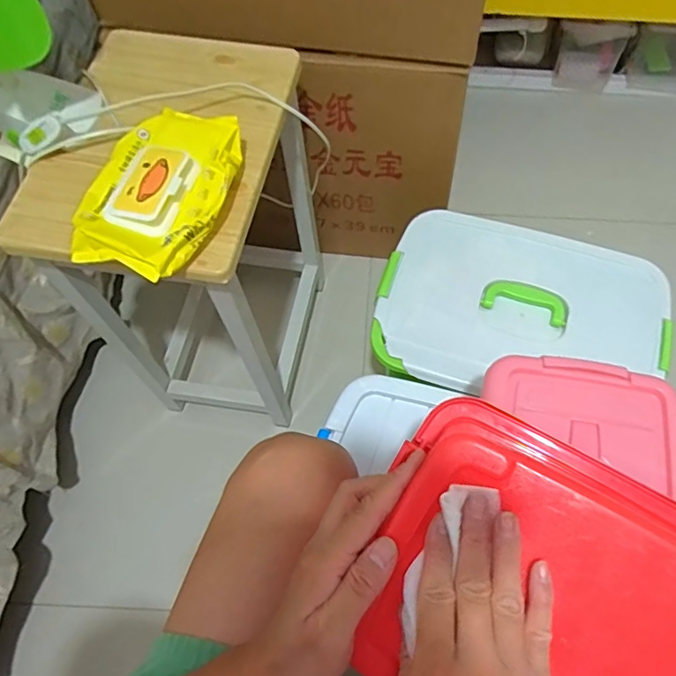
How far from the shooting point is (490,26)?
1.15 meters

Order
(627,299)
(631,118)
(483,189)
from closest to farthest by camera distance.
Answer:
(627,299), (483,189), (631,118)

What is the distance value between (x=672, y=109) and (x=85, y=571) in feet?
5.30

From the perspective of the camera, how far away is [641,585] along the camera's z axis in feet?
0.81

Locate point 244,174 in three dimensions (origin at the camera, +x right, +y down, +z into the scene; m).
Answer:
(-0.093, -0.164, 0.582)

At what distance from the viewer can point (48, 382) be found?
2.801 feet

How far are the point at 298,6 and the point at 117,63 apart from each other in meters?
0.23

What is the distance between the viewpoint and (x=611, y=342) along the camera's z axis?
27.70 inches

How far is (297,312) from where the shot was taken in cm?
94.0

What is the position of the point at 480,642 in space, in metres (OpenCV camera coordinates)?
(0.070, 0.150, 0.234)

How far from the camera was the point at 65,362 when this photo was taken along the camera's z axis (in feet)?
3.03

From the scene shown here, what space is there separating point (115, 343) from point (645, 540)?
0.92m

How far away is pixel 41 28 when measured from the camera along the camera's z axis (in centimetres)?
52.2

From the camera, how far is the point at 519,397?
0.49 m

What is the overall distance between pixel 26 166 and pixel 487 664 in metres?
0.65

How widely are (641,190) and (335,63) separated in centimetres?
83.5

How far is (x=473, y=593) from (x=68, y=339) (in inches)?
32.90

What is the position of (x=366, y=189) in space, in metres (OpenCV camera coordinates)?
(0.055, -0.244, 0.928)

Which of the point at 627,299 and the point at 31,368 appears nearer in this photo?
the point at 627,299

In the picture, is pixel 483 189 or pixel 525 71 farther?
pixel 525 71

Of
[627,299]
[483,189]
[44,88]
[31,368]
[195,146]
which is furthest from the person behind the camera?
[483,189]

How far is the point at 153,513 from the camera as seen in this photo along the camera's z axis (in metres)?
0.90
